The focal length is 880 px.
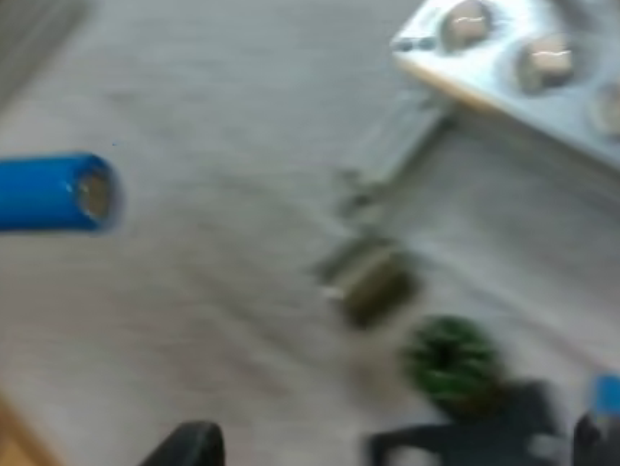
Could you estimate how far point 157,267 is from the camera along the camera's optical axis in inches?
20.79

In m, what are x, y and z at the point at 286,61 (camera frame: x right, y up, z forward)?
(-0.015, 0.109, 0.560)

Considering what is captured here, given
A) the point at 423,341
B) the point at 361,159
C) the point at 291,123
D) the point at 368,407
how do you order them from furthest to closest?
1. the point at 291,123
2. the point at 361,159
3. the point at 368,407
4. the point at 423,341

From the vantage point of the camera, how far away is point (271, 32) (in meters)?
0.58

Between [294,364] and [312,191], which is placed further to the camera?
[312,191]

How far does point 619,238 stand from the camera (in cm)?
41.5

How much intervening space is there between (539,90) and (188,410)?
24.6 centimetres

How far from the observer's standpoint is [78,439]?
49.8cm

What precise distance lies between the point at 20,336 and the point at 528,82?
0.34 metres

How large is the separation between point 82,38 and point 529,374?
42.1 cm

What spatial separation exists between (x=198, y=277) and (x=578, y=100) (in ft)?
0.78

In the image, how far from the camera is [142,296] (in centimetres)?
52.3

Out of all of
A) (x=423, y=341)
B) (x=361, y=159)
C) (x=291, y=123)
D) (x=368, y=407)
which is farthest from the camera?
(x=291, y=123)

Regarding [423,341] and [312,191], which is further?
[312,191]

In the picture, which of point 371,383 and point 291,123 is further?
point 291,123

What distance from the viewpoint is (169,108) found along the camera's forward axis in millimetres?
584

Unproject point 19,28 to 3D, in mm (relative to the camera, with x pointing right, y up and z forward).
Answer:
(-215, 152, 668)

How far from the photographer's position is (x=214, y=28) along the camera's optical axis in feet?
1.97

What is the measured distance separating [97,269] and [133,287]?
0.110 ft

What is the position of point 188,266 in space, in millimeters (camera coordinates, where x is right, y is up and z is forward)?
(-71, -19, 519)

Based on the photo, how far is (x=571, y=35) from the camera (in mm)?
414

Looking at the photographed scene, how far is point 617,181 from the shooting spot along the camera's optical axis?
0.38 m

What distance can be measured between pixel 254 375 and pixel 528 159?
0.18m
